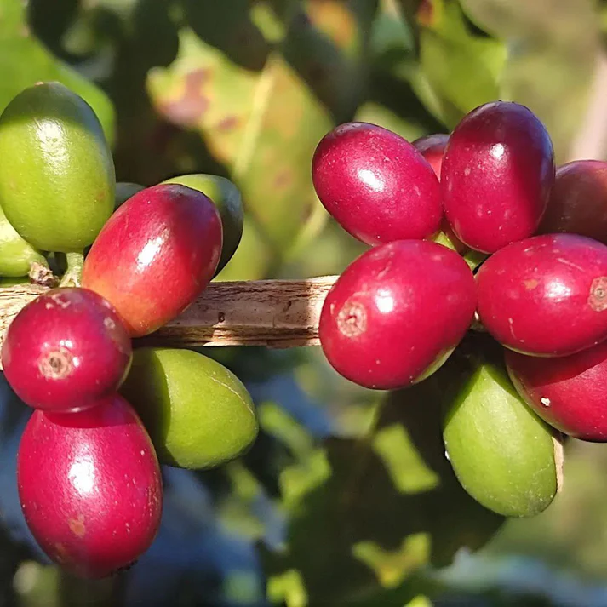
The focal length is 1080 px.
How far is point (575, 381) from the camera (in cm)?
9.5
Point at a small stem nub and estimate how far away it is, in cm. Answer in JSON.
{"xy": [73, 270], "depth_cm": 10.3}
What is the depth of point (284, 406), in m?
0.154
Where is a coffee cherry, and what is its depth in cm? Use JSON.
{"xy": [90, 486], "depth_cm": 8.9}
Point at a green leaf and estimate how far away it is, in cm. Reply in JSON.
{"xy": [268, 100], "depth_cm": 14.4}
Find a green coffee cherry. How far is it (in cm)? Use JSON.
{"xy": [499, 444], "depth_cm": 10.3}
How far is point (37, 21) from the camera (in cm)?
13.4
